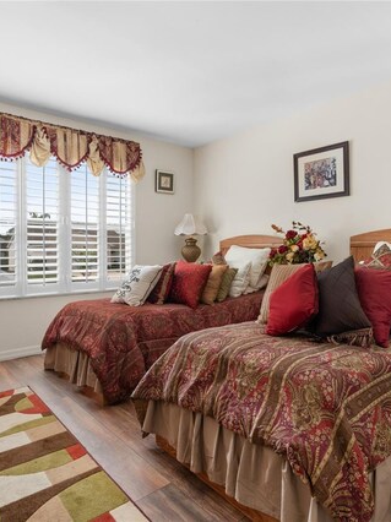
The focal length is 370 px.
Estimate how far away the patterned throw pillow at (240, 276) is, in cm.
363.7
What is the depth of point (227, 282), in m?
3.471
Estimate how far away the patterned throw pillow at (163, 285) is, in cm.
327.7
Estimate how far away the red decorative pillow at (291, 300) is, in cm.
191.6
